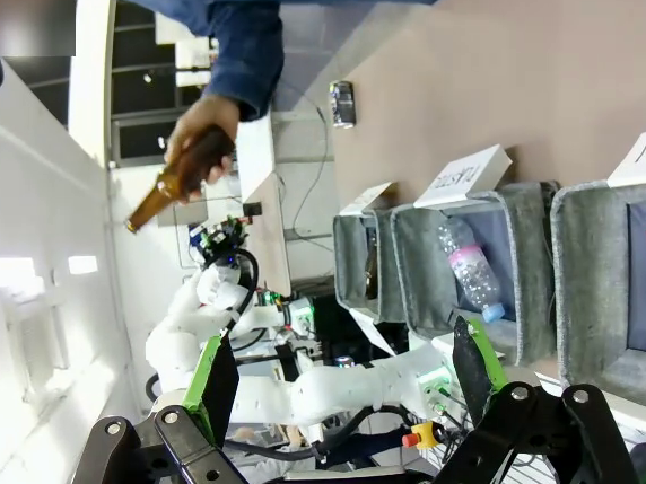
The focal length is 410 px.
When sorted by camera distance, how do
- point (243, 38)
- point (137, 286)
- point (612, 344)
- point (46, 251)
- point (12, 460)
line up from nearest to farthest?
point (612, 344) → point (243, 38) → point (12, 460) → point (46, 251) → point (137, 286)

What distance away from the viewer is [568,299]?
1.091 ft

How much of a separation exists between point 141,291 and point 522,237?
15.185ft

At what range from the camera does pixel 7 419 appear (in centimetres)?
168.7

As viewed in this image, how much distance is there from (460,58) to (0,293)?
8.932ft

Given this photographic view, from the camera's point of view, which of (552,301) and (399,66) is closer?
(552,301)

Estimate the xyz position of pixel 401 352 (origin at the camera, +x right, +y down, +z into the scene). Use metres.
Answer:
(0.178, 0.250, 0.900)

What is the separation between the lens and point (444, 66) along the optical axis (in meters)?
0.62

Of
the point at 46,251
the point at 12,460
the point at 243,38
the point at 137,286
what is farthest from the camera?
the point at 137,286

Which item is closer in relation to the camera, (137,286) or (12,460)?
(12,460)

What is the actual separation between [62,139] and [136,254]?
1.58 m

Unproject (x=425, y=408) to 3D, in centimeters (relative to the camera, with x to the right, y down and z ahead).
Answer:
(23.4, 38.1, 86.9)

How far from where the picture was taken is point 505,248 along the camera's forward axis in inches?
20.77

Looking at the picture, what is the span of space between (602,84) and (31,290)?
3.18 m

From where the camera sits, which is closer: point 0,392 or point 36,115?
point 0,392

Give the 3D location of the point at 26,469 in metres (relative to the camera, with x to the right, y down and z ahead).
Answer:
(-1.718, 1.320, 1.663)

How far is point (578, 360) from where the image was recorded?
0.34m

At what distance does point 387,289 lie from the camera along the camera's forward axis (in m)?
0.69

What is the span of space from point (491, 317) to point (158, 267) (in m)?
4.42

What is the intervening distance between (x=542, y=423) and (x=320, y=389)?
74.5 cm

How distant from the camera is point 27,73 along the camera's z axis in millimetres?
3642

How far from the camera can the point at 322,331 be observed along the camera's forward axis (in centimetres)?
169.2

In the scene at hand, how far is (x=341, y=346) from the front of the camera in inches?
67.61
